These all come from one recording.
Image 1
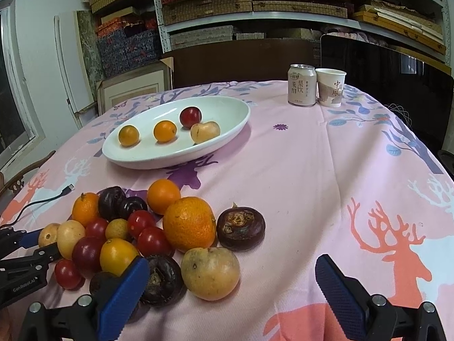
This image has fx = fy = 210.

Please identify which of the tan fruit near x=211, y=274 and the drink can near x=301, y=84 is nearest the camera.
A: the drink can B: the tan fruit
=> B
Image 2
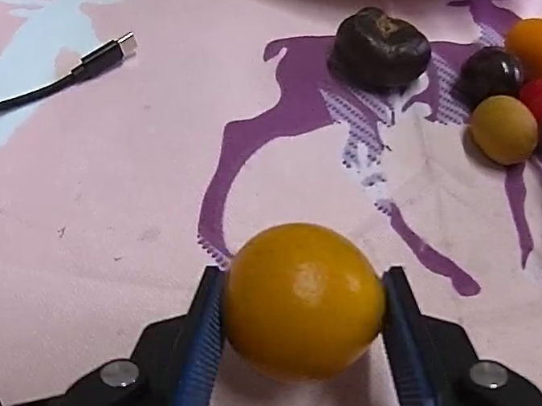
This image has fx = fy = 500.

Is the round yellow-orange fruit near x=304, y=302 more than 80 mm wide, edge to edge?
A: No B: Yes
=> A
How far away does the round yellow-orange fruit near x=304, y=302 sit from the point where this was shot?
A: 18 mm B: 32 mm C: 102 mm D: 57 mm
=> C
